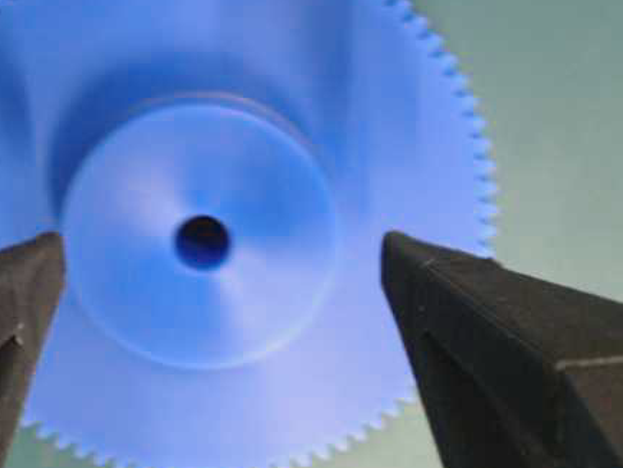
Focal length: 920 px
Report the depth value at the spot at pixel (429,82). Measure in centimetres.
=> 18.8 cm
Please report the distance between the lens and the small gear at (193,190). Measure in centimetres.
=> 18.2 cm
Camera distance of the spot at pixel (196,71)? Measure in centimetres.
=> 18.2 cm
